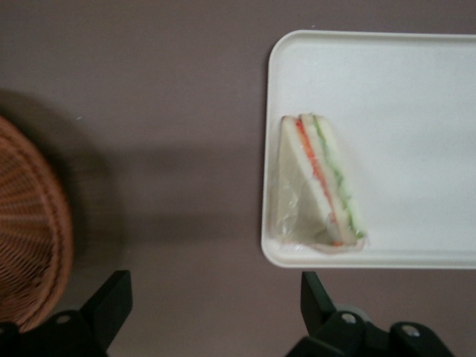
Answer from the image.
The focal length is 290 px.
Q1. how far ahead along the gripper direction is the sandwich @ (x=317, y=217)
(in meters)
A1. Approx. 0.094 meters.

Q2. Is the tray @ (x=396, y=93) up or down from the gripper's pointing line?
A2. In the gripper's frame, the vertical direction toward the tray @ (x=396, y=93) is up.

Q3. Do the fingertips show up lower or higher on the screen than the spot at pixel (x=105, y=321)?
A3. In the image, the fingertips appear higher than the spot at pixel (x=105, y=321).

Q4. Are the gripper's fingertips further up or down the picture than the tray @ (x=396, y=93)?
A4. In the picture, the gripper's fingertips appear further down.

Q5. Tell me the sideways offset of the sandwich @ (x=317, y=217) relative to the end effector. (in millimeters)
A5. Something like 82 millimeters to the right.

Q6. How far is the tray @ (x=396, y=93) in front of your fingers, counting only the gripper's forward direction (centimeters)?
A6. Something like 17.6 centimeters.

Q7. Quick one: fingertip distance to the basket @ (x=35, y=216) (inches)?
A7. Looks like 10.9 inches.

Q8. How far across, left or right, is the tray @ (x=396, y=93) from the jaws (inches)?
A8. For the tray @ (x=396, y=93): 7.3 inches to the right.

